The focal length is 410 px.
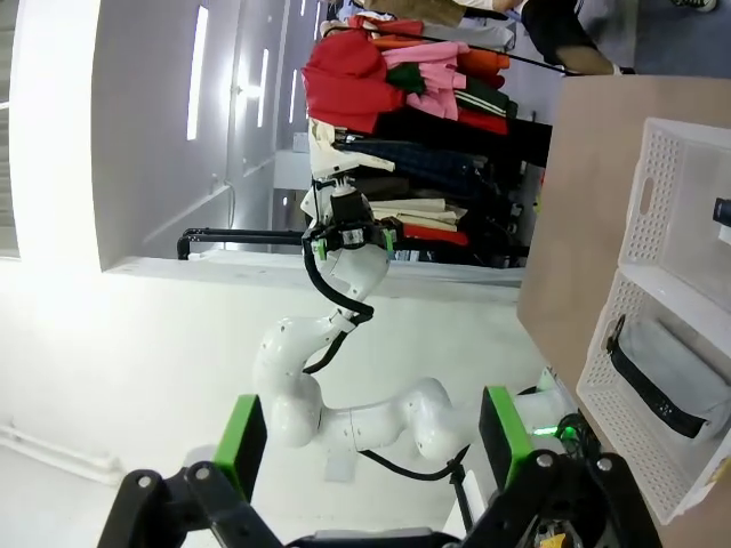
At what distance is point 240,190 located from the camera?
3962 mm

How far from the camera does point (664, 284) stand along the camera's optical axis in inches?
17.14

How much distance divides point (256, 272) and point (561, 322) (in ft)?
5.175

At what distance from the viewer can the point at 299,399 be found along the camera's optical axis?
86.9cm

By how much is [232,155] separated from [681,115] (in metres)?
3.738

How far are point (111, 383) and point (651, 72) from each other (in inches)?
127.53

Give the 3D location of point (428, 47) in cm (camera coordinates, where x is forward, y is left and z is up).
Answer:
(150.7, -25.5, 96.4)

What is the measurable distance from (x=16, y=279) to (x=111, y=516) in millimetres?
2612

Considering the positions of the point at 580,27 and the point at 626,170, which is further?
the point at 580,27

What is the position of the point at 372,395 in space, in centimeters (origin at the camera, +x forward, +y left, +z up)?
(216.9, -3.3, -61.0)

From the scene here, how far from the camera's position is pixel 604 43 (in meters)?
1.691

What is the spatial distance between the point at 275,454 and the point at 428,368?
102.9cm

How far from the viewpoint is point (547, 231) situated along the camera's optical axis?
870mm

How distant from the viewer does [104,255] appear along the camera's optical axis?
6.018 ft

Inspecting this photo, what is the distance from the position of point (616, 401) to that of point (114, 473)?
2.941m

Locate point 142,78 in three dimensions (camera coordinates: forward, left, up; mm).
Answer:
(1887, 1257, 1139)

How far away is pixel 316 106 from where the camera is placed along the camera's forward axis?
5.496ft

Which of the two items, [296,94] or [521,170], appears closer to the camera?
[521,170]

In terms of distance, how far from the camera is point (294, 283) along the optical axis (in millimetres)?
1940

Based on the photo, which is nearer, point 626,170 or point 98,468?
point 626,170

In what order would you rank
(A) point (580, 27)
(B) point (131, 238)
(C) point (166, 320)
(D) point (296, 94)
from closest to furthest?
(A) point (580, 27) < (C) point (166, 320) < (B) point (131, 238) < (D) point (296, 94)

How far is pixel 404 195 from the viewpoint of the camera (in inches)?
74.90

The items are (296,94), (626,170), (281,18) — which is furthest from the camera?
(296,94)
